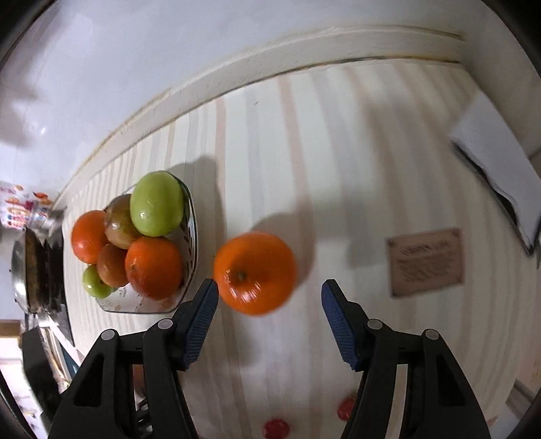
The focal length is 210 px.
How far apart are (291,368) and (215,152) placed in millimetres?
234

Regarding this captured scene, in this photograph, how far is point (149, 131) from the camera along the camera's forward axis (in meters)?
0.27

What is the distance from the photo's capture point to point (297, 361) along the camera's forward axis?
0.519 ft

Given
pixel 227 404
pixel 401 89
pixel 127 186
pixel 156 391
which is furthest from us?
pixel 127 186

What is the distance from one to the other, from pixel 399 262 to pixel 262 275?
4.28 inches

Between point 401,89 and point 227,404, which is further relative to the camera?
point 227,404

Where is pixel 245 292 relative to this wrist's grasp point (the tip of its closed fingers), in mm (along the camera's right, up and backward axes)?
(-17, -6, -5)

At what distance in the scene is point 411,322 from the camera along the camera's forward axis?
13.0cm

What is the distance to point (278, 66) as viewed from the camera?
0.626ft

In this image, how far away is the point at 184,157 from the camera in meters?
0.23

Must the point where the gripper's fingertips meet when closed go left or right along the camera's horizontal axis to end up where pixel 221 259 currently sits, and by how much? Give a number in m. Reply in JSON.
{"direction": "left", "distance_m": 0.035}

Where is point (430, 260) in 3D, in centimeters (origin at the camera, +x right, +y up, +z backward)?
(13.1, -2.5, -13.1)

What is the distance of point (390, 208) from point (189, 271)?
0.18m

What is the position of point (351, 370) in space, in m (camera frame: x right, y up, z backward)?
(0.072, -0.123, -0.140)

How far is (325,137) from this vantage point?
176mm

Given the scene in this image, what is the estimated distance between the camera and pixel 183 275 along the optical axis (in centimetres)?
18.6

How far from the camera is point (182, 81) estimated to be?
0.663 ft

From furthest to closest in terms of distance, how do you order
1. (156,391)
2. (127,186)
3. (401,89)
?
(127,186) > (401,89) > (156,391)

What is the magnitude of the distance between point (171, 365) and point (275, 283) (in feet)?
0.29

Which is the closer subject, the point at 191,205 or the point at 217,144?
the point at 191,205

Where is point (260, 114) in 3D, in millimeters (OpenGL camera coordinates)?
(-9, 125, -203)

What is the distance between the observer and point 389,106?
6.12 inches

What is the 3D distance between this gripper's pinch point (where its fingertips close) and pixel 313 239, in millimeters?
60

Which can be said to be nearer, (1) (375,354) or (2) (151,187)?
(1) (375,354)

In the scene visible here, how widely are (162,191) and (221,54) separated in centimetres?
17.5

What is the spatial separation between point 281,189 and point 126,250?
0.19m

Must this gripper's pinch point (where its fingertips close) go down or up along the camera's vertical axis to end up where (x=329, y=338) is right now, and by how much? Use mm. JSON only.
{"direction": "down", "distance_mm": 55}
